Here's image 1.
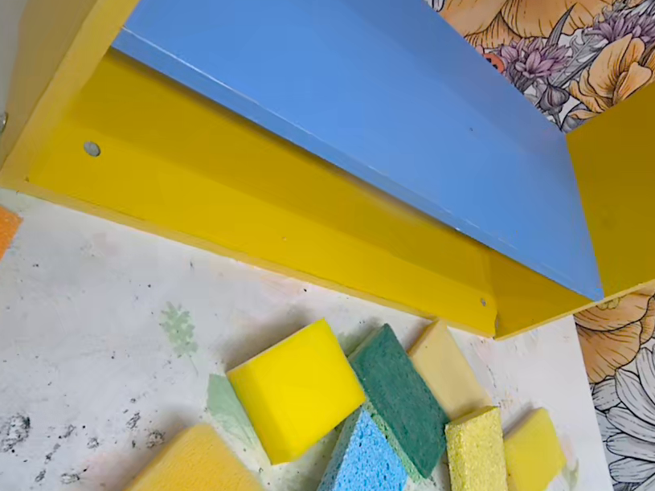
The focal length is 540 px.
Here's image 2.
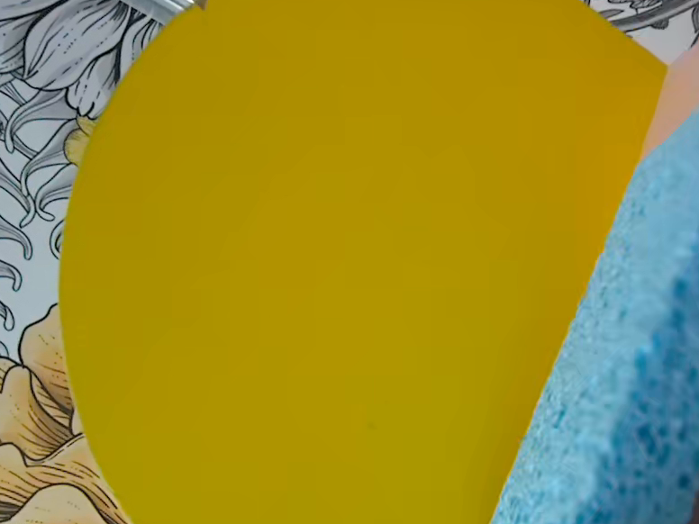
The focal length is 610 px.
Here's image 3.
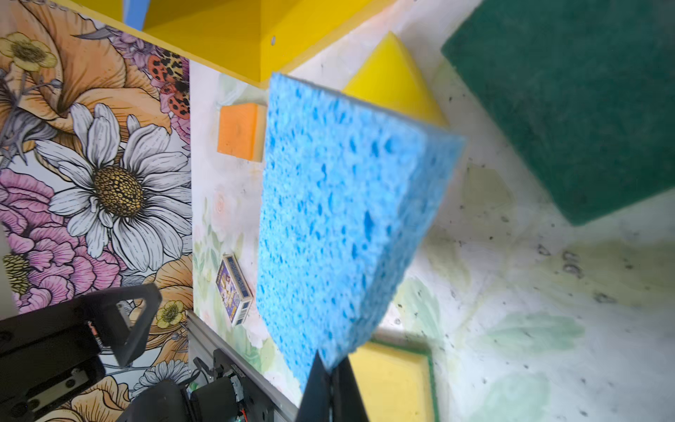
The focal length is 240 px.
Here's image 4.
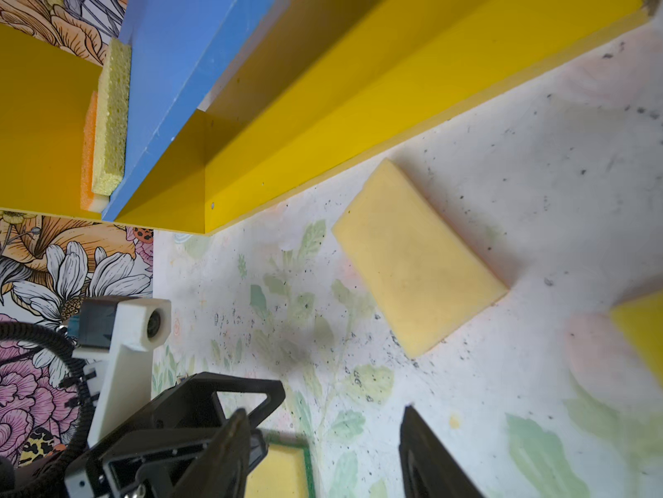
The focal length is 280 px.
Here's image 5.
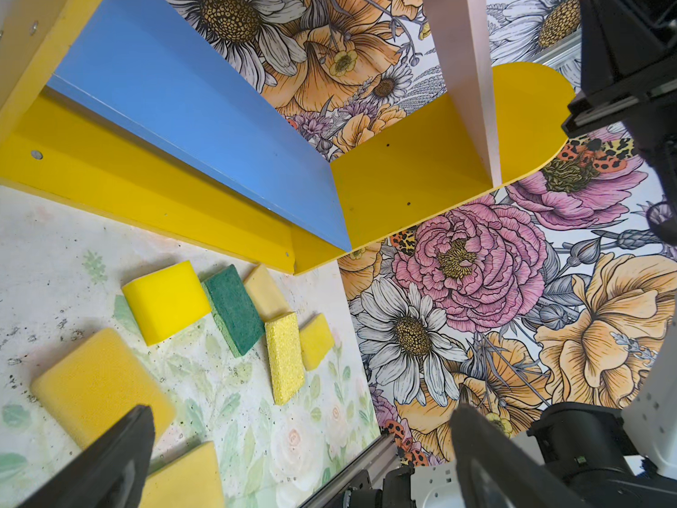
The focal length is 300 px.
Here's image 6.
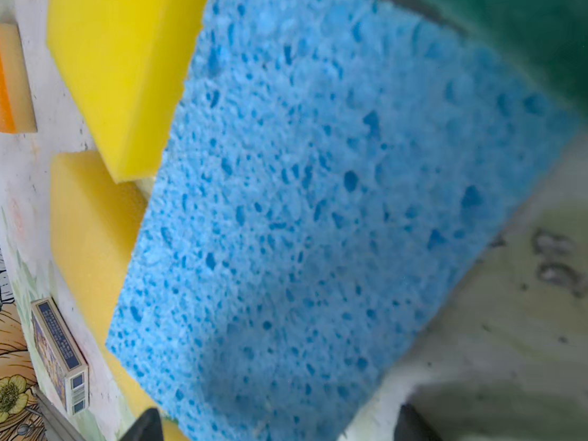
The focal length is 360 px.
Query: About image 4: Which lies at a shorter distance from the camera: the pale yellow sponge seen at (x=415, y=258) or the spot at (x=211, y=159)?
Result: The pale yellow sponge seen at (x=415, y=258), by the look of it.
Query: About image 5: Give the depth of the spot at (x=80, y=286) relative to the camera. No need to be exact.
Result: That's 28 centimeters.
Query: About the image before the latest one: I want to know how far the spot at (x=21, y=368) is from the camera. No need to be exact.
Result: About 22 centimeters from the camera.
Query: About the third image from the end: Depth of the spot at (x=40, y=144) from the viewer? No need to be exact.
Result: It's about 32 centimeters away.
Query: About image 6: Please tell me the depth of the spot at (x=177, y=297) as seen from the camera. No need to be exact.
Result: Roughly 10 centimeters from the viewpoint.
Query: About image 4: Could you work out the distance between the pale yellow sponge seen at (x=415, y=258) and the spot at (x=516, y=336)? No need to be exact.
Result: Close to 7 centimeters.
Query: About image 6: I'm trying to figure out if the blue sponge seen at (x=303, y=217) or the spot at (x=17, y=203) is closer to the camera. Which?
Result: the blue sponge seen at (x=303, y=217)
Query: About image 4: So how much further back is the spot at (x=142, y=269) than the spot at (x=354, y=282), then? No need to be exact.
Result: The gap is 47 centimeters.
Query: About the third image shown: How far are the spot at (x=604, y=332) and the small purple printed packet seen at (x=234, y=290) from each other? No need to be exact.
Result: ~37 centimeters
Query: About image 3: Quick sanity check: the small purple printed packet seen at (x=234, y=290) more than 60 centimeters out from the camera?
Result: no
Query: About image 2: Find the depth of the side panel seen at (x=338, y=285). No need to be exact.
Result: Close to 17 centimeters.
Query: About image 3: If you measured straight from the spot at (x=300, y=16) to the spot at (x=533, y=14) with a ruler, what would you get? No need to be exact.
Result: About 21 centimeters apart.
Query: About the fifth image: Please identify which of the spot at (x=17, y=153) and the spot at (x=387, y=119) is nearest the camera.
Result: The closer one is the spot at (x=17, y=153).
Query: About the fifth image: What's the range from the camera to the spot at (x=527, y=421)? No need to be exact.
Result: Somewhere near 73 centimeters.
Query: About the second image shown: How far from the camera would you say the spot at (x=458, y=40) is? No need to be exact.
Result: About 18 centimeters.
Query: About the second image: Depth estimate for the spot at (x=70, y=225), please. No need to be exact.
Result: It's 16 centimeters away.
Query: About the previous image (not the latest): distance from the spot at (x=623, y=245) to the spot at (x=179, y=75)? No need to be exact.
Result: Straight line: 88 centimeters.
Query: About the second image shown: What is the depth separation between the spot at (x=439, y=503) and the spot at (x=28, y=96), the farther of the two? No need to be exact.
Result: About 43 centimeters.
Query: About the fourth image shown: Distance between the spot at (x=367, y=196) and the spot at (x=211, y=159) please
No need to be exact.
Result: It comes to 33 centimeters.
